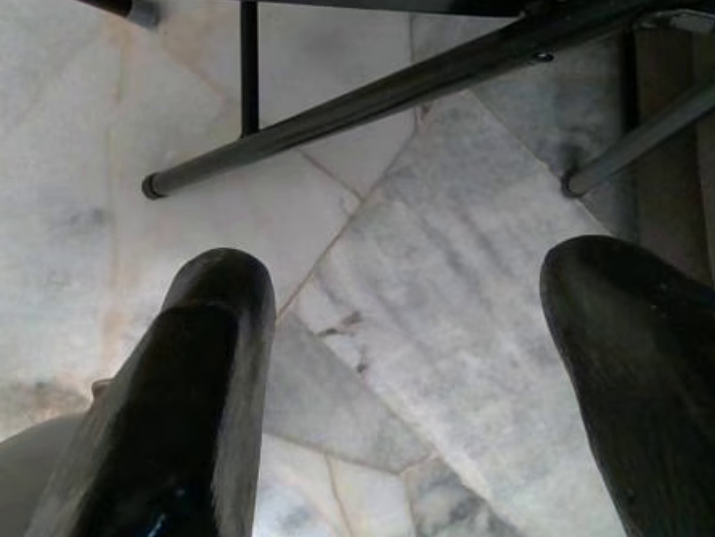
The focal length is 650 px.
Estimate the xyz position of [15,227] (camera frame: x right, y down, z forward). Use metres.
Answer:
(-0.326, -0.039, 0.600)

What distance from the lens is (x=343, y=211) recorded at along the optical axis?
65.5 centimetres

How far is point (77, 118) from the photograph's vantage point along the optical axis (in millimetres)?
607

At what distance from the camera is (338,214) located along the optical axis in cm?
65.4

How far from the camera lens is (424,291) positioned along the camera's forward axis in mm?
668

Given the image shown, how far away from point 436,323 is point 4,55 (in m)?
0.500

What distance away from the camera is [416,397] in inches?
26.24

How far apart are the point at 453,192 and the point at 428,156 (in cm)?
4.5

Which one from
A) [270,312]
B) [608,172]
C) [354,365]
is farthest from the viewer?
[354,365]

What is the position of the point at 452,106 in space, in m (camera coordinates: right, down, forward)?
(0.099, -0.169, 0.677)

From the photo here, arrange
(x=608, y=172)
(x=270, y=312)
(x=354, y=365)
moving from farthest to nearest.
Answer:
(x=354, y=365)
(x=608, y=172)
(x=270, y=312)

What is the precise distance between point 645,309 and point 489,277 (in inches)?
24.04

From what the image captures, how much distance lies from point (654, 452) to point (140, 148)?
1.999ft

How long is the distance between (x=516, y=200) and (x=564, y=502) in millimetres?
318

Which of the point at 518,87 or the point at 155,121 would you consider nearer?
the point at 155,121

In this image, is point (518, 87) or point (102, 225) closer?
point (102, 225)

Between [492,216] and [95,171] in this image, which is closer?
[95,171]

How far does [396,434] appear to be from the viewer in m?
0.663

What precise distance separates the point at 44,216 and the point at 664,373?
63.1cm

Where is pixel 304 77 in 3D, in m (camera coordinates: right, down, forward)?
(-0.053, -0.190, 0.639)

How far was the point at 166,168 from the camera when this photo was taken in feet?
2.031

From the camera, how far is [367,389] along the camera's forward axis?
65.9cm

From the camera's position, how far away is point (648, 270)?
0.085m
